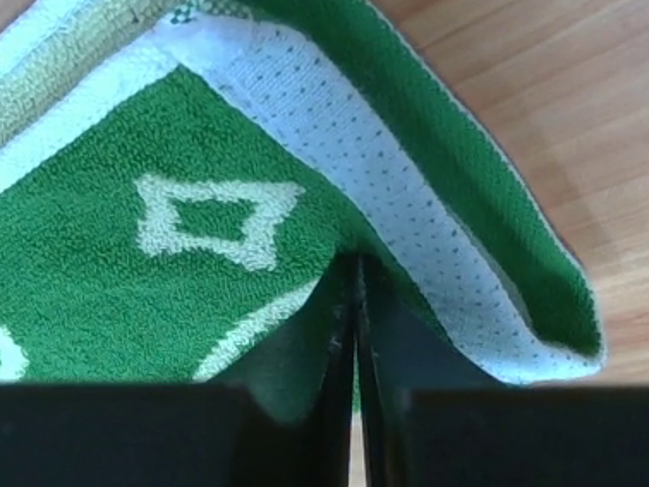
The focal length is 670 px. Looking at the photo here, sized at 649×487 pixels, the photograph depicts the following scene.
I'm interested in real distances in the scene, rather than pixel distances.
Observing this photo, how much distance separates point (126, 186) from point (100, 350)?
0.066 metres

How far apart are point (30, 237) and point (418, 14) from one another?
0.332ft

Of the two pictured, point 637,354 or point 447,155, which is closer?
point 447,155

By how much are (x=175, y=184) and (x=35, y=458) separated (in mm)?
103

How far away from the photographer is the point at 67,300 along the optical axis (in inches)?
6.62

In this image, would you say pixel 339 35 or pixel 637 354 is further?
pixel 637 354

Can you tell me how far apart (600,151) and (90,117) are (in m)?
0.094

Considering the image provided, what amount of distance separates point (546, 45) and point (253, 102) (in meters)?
0.049

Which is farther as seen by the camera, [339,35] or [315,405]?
[339,35]

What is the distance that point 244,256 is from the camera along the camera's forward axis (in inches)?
5.79

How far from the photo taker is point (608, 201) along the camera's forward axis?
0.127m

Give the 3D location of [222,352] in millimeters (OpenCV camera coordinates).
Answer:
(-26, 28, 177)

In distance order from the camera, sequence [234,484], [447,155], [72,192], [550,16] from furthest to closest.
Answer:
[72,192] > [447,155] > [550,16] > [234,484]

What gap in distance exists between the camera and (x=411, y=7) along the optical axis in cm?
10.1

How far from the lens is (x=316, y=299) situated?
0.381ft

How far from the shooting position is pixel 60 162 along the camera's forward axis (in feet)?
0.437

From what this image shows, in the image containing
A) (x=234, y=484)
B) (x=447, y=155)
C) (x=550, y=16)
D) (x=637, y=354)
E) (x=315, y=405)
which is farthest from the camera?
(x=637, y=354)

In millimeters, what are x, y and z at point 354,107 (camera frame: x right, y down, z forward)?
(5, -23, 109)

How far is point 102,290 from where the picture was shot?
16.3cm

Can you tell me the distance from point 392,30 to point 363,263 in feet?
0.163

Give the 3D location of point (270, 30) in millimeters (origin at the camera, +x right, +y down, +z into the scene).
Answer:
(-8, -33, 102)

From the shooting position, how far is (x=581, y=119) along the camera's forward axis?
0.369 ft

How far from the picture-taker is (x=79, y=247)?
152mm
